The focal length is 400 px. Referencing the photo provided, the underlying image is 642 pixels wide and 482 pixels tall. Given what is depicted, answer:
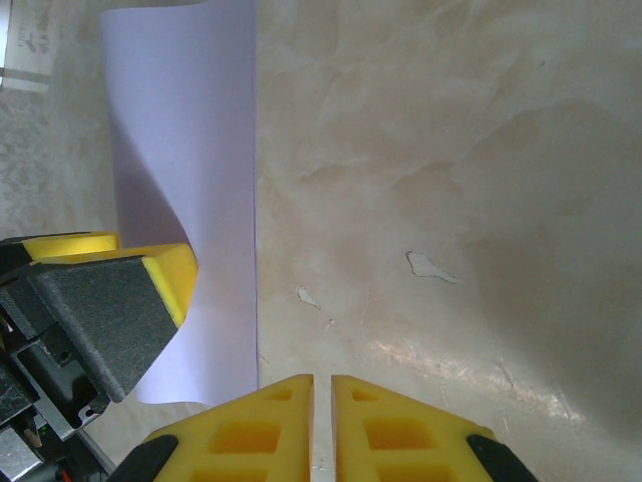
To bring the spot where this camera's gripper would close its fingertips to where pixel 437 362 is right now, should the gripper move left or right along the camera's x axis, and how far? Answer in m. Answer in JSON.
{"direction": "right", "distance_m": 0.035}

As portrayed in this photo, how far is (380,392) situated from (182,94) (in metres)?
0.169

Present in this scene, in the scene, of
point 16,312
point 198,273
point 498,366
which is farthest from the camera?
point 198,273

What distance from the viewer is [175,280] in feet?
0.558

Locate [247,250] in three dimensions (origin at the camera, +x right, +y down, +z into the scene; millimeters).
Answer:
(-32, 2, 173)

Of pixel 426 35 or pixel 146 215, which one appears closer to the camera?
pixel 426 35

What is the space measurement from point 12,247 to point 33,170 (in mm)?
246

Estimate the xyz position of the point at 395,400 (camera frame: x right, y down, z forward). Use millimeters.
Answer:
(14, 30, 76)

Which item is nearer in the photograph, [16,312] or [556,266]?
[556,266]

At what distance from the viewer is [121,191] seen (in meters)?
0.234

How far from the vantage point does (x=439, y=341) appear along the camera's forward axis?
0.387ft

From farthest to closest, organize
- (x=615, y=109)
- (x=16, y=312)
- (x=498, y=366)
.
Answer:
(x=16, y=312) → (x=498, y=366) → (x=615, y=109)

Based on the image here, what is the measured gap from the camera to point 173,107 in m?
0.194

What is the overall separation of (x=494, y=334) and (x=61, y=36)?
342mm

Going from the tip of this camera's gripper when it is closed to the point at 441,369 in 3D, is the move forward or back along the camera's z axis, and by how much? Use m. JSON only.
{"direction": "forward", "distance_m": 0.025}

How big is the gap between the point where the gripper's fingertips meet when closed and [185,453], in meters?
0.040

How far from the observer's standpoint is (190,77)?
183 millimetres

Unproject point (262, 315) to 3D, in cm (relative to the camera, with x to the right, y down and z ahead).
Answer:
(-2.6, 3.1, 17.2)

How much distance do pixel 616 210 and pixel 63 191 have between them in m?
0.369

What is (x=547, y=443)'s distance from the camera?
10.1cm

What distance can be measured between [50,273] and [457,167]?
13.7cm

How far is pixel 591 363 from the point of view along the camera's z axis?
93 mm

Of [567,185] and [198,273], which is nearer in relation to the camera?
[567,185]

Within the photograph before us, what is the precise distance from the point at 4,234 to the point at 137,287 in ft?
1.599

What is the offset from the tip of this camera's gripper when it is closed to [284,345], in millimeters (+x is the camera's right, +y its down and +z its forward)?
(-16, 7, 72)

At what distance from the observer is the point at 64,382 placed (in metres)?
0.147

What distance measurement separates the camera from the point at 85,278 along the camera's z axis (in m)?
0.142
